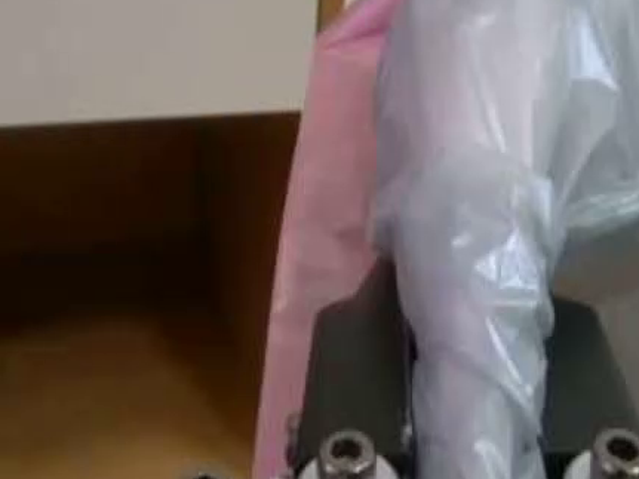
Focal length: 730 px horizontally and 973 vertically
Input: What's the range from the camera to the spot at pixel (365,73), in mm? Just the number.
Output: 137
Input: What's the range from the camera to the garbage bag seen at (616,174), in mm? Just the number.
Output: 121
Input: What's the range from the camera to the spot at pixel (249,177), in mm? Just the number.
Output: 498
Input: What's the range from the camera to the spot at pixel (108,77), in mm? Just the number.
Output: 313
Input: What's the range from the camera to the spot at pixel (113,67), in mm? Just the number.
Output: 312
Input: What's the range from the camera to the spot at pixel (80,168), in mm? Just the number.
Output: 614
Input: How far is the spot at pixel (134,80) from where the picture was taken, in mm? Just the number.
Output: 317
